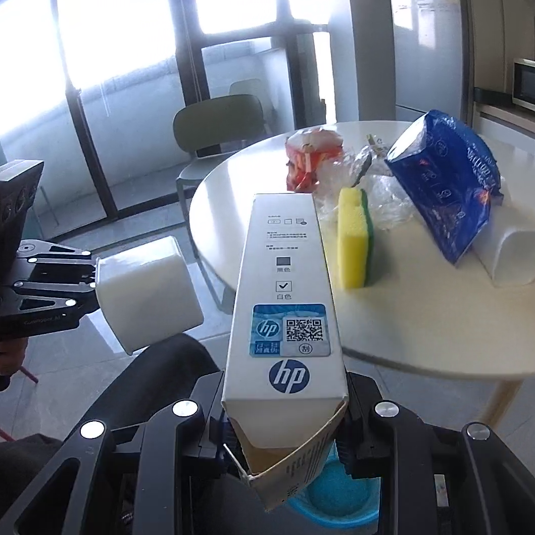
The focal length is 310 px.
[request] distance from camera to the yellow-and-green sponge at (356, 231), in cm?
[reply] Roughly 24.0 centimeters
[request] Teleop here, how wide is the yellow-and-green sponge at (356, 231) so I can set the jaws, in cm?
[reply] Roughly 2.9 centimeters
